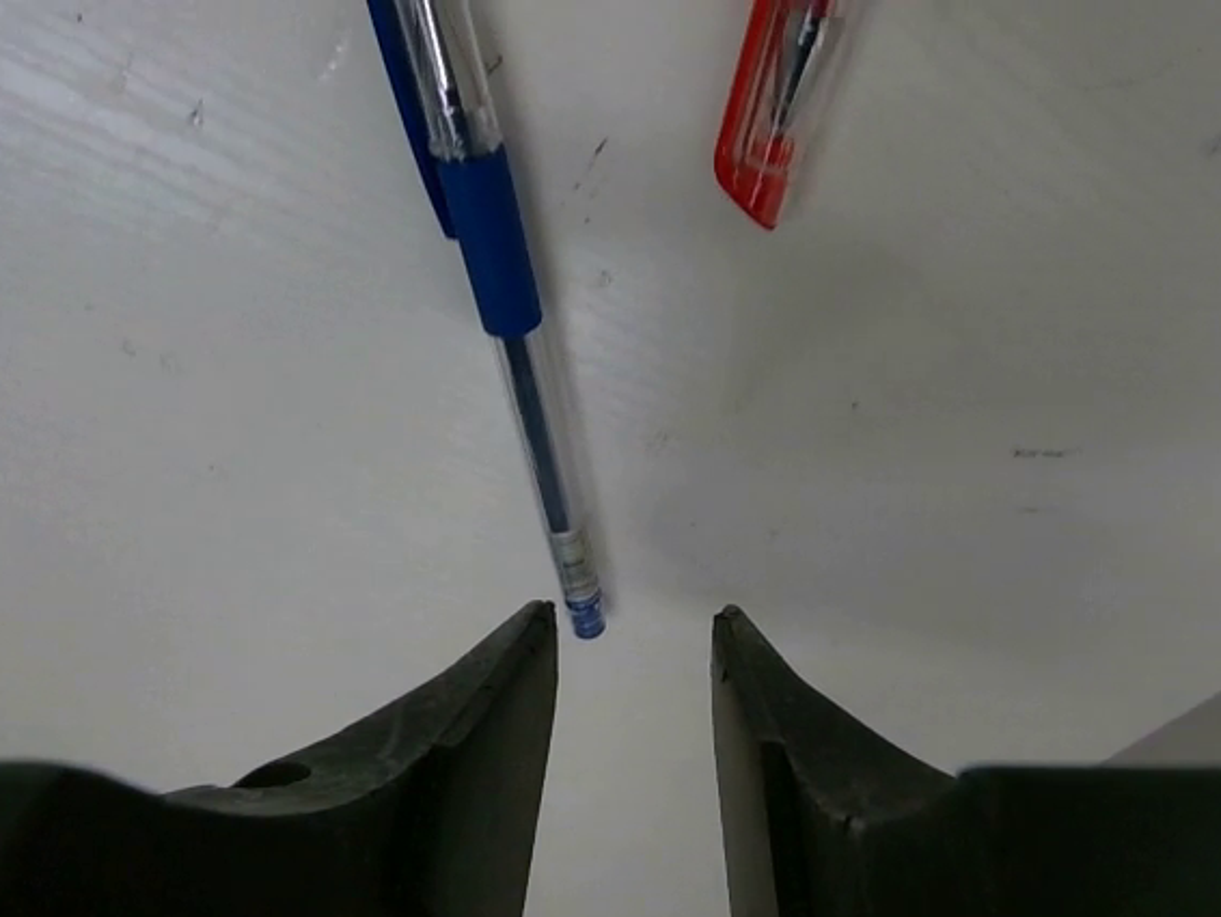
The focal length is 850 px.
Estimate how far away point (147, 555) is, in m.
0.180
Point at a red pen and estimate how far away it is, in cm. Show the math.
Pixel: (786, 70)
Edge pixels: (732, 89), (821, 116)
Size in the image = √((821 − 732)² + (116 − 89)²) = 93 px
Actual size ≈ 1.3 cm
Distance from the camera = focal length × actual size / size in the image = 850 × 1.3 / 93 = 11.9 cm
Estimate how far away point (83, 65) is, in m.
0.114
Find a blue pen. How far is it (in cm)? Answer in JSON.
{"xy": [426, 37], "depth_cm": 11.1}
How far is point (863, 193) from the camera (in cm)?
13.4
